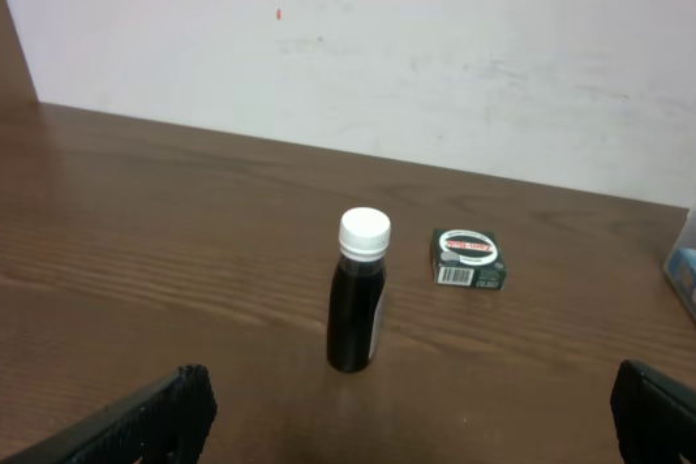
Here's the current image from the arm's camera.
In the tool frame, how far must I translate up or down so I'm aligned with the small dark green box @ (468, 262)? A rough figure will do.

12 centimeters down.

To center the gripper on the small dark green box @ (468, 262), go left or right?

Right.

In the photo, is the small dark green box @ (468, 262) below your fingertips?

No.

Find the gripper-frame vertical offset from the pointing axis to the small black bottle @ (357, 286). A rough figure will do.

7 centimeters down.

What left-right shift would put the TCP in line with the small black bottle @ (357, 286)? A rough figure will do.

3 centimeters left.

